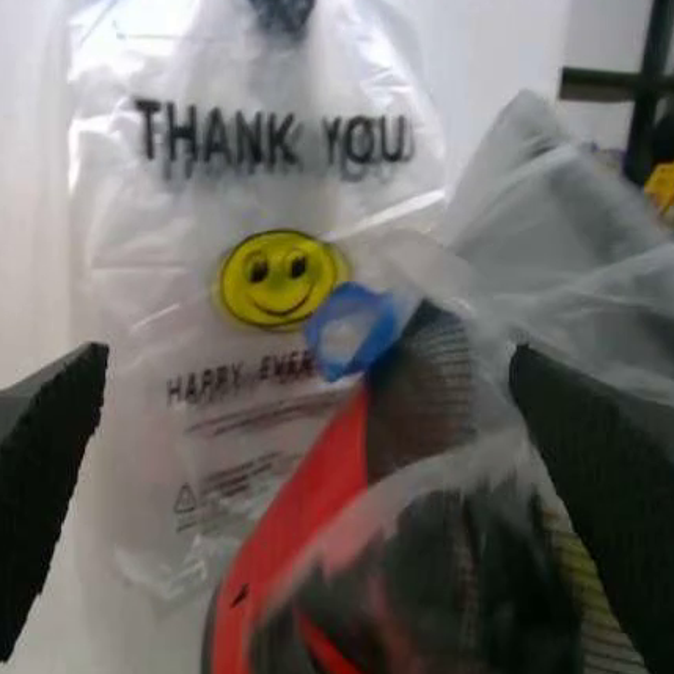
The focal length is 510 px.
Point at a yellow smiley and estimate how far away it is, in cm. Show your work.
Position in the image: (278, 274)
Edges: (235, 317), (315, 241)
Size in the image = sqrt((315 - 235)^2 + (317 - 241)^2) = 110 px
Physical size: about 8.5 cm
Depth = focal length * physical size / size in the image = 510 * 8.5 / 110 = 39.4 cm
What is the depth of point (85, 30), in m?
0.323
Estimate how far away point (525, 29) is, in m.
0.626
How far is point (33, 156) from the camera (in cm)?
34.0
